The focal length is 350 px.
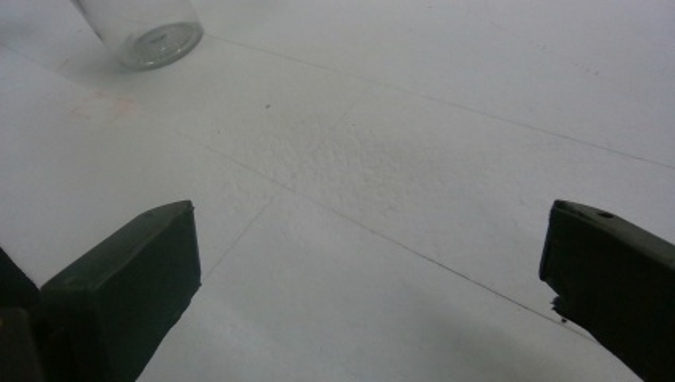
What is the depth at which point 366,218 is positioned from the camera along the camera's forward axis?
16.5 cm

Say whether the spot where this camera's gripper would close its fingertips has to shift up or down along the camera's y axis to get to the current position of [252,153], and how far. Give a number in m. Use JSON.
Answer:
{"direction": "up", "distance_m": 0.028}

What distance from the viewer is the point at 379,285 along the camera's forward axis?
0.479 ft

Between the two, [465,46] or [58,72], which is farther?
[58,72]

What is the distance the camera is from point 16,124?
0.26 meters

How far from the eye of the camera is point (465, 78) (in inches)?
8.30

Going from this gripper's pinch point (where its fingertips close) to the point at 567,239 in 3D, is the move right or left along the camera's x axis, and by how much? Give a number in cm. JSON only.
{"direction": "right", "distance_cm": 4.4}

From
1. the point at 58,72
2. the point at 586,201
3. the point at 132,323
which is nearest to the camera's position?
the point at 132,323

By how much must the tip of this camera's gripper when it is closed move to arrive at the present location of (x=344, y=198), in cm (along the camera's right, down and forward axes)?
(-0.5, -0.3, 6.2)

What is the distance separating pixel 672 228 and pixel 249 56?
0.27 meters

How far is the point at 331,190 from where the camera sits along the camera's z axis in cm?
17.8

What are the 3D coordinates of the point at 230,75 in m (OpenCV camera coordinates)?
(-0.078, -0.084, 0.251)

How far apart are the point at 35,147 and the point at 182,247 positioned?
237 mm

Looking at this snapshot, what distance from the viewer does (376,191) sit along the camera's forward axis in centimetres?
17.3

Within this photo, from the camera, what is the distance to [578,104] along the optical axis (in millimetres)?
186

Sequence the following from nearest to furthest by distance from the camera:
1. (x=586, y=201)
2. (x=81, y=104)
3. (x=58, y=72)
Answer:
1. (x=586, y=201)
2. (x=81, y=104)
3. (x=58, y=72)

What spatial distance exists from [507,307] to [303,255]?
87mm

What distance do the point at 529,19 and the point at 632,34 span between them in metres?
0.06

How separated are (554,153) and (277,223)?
141 mm

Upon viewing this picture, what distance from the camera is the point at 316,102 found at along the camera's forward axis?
0.22 metres

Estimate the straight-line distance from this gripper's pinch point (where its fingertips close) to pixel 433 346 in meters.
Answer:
0.06

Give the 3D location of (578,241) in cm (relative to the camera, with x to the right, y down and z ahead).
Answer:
(5.4, 1.1, 7.6)

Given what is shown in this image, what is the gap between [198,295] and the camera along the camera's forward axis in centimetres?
15.6

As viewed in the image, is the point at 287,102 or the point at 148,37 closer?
the point at 287,102

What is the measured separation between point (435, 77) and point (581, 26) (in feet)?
0.34

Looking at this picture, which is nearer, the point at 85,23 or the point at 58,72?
the point at 58,72

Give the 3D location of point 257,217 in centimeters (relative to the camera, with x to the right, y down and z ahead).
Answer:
(-4.0, 1.4, 17.5)
